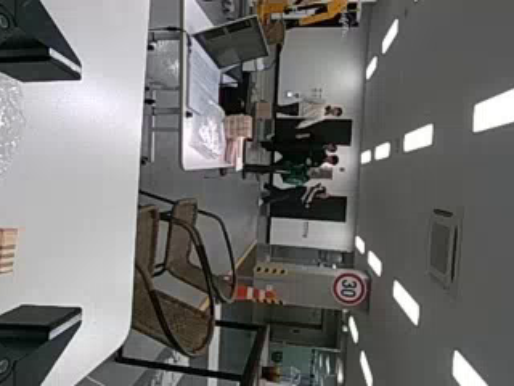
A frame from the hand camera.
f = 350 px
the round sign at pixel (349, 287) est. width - 44.5 cm
